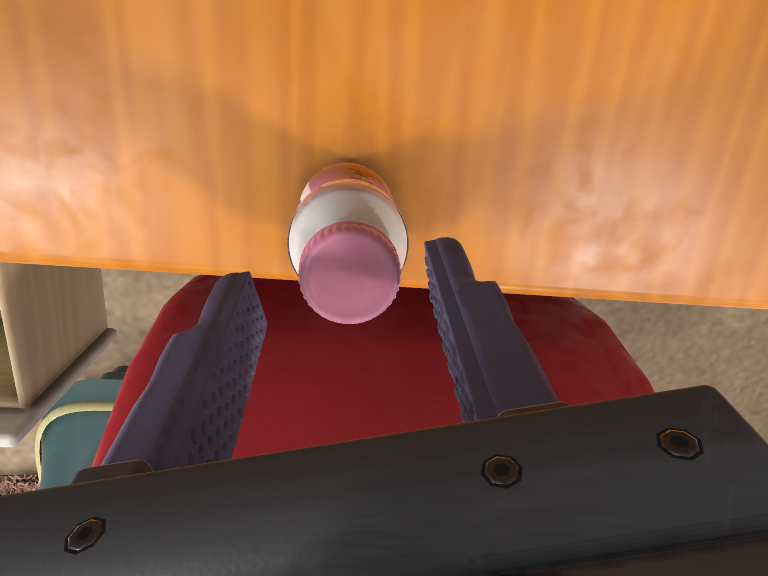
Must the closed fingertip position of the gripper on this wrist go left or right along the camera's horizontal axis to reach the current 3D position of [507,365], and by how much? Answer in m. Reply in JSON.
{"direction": "right", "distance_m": 0.036}

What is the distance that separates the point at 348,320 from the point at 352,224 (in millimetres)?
31

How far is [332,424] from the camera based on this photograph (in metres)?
0.327

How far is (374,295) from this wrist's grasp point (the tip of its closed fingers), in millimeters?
13

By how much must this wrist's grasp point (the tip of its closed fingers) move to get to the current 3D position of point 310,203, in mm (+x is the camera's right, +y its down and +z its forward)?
(-14, -30, 29)

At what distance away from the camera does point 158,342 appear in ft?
1.205

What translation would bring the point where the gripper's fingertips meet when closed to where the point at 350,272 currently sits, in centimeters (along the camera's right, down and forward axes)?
(0.2, -0.4, 0.4)

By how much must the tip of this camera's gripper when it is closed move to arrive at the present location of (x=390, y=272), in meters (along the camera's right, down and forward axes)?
(0.015, -0.004, 0.005)

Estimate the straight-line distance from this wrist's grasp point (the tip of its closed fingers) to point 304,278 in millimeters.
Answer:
13

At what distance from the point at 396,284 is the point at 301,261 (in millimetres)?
31

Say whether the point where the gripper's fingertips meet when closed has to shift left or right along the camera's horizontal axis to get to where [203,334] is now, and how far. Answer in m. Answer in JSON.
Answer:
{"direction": "left", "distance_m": 0.031}

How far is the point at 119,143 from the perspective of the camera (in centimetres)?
23.5

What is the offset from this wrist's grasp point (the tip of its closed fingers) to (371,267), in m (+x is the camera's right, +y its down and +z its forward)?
(0.009, -0.005, 0.004)

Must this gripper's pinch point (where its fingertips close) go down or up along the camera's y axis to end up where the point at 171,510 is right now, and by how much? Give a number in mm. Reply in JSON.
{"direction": "down", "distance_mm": 29}

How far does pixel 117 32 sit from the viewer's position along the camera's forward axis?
0.718ft

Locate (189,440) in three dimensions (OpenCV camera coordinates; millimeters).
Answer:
(-36, 28, 92)

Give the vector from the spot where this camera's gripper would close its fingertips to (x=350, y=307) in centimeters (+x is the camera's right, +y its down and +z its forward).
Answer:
(0.2, 0.8, 0.8)

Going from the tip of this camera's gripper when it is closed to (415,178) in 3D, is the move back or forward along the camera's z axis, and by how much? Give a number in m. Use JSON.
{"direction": "forward", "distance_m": 0.101}

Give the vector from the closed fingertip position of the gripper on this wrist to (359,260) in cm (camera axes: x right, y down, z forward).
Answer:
(0.5, -0.7, 0.3)

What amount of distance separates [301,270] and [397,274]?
30 millimetres
